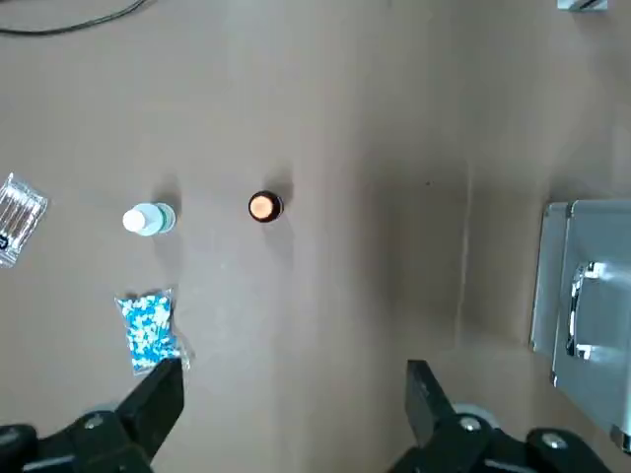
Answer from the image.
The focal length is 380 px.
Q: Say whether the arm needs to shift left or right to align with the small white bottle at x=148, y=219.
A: left
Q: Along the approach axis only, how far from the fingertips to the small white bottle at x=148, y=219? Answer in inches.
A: approximately 14.4 in
